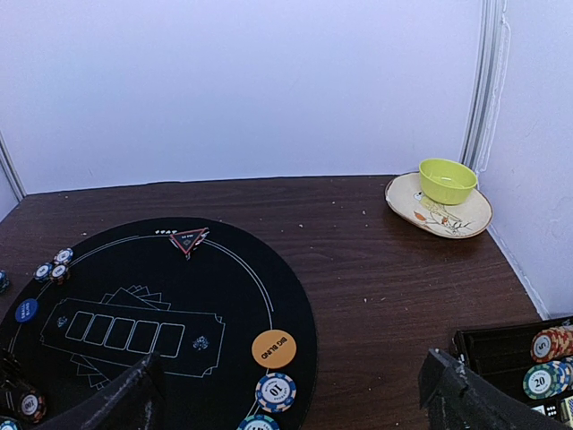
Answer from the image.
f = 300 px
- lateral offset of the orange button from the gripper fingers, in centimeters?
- left: 2.0 cm
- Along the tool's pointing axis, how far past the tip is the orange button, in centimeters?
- about 16.2 cm
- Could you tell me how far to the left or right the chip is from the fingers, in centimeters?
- left: 1.7 cm
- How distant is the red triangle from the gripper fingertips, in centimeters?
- about 41.0 cm
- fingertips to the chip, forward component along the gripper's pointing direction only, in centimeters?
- about 11.0 cm
